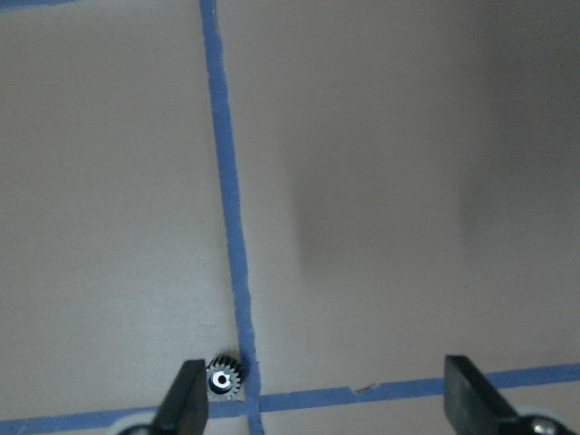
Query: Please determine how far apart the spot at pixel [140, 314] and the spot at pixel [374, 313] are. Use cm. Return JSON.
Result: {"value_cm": 13.2}
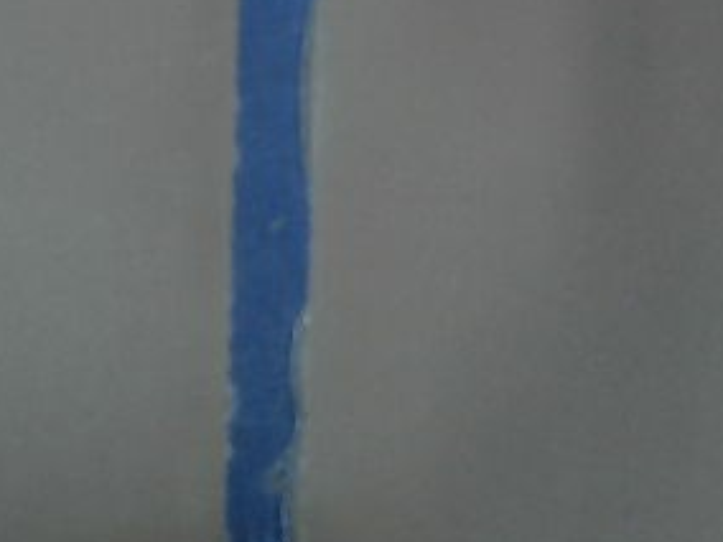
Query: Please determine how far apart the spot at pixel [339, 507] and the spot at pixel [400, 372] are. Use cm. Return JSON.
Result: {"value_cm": 2.0}
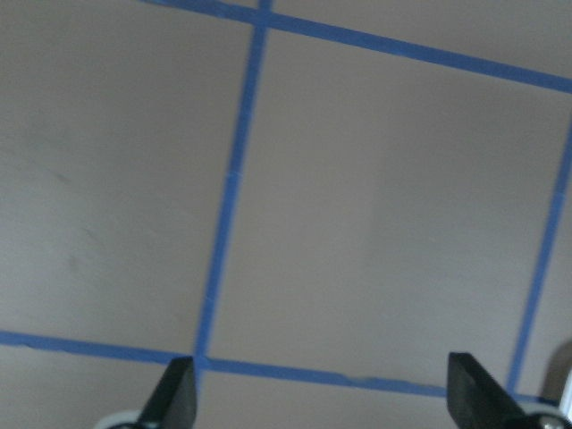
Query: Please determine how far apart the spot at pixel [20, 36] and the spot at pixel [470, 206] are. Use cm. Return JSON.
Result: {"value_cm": 31.3}
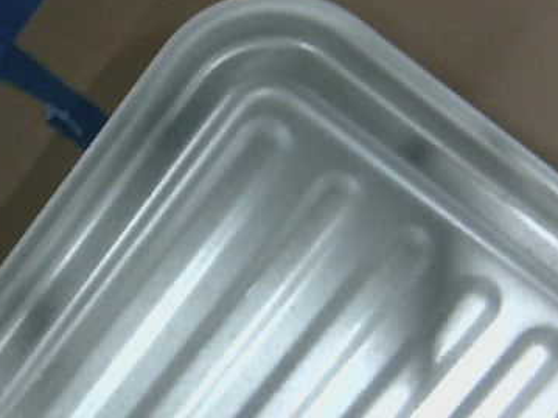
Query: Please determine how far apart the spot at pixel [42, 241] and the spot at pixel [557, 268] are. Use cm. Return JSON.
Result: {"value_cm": 11.8}
